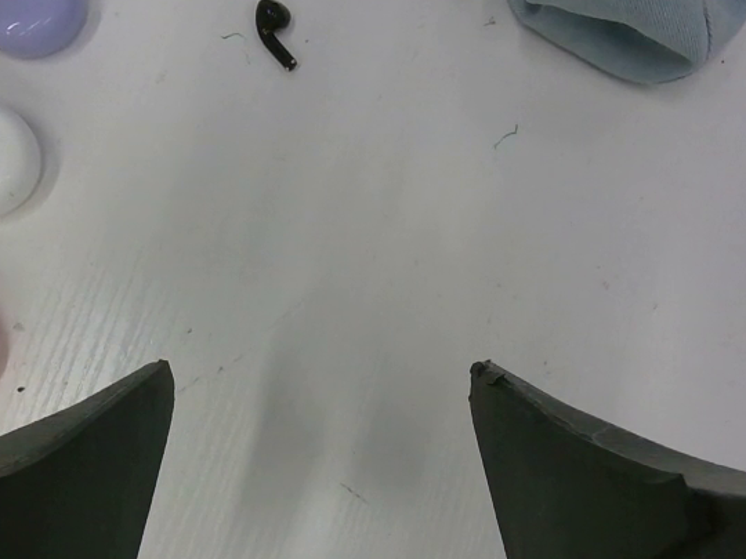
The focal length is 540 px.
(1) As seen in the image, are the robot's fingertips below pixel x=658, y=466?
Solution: no
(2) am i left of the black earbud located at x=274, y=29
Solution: no
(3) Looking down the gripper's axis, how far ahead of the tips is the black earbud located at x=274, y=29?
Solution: 17.2 centimeters
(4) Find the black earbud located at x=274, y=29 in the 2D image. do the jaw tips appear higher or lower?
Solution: lower
